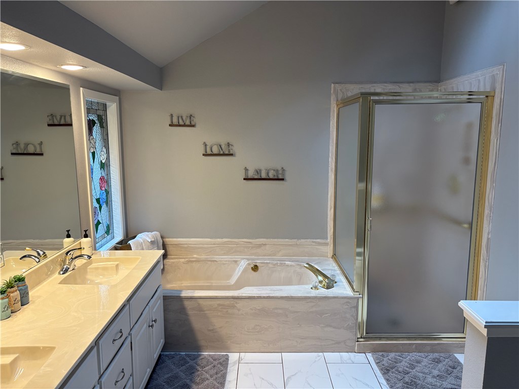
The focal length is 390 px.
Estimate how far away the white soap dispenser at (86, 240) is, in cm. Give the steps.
Endpoints: (85, 229), (88, 254)
Physical size ≈ 17.5 cm
Apparent size = √((88 − 85)² + (254 − 229)²) = 25 px
Distance = focal length × physical size ÷ apparent size = 390 × 17.5 ÷ 25 = 273.0 cm
